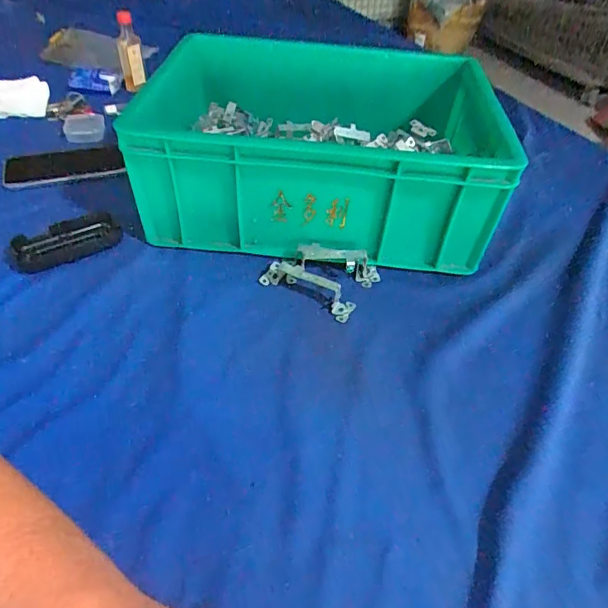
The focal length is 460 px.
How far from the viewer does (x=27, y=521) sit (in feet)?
0.902

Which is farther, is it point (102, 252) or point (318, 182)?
point (102, 252)

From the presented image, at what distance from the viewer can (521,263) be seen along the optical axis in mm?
554

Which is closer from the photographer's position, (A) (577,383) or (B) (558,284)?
(A) (577,383)

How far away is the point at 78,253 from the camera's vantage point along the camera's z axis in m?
0.518

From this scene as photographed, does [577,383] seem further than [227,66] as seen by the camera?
No

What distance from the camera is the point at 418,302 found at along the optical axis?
0.498 meters

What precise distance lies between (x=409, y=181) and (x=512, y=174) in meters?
0.098

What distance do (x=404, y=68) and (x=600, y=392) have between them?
491 millimetres

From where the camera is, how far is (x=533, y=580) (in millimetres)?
313

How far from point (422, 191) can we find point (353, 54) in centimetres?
29.4

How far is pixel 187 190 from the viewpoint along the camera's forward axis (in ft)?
1.585

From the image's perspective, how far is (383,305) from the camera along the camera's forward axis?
497 millimetres

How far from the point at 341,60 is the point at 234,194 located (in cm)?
30.1

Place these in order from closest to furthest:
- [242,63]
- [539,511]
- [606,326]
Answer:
[539,511], [606,326], [242,63]

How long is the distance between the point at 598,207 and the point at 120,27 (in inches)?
31.20

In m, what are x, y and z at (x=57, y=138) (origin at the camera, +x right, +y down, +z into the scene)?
(-0.364, -0.244, 0.677)

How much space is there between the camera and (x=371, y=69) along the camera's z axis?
653mm

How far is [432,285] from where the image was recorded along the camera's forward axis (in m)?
0.519

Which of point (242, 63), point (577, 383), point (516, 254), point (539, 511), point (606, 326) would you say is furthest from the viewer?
point (242, 63)

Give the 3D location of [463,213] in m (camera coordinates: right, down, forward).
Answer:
(0.167, -0.094, 0.481)

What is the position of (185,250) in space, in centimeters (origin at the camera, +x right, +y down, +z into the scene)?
(-13.6, -6.2, 53.1)

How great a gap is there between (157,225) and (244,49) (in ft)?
0.926
